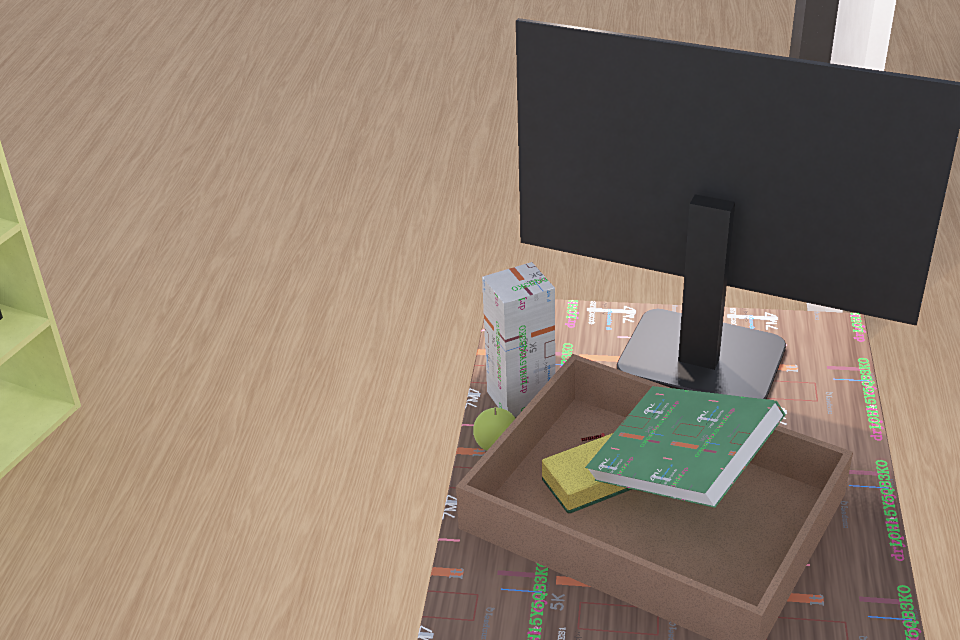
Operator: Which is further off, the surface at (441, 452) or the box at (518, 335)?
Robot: the surface at (441, 452)
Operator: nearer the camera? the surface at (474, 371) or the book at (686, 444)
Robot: the book at (686, 444)
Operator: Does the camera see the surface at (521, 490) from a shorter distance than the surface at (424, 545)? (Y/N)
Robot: Y
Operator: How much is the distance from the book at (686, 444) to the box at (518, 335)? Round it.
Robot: 0.3 metres
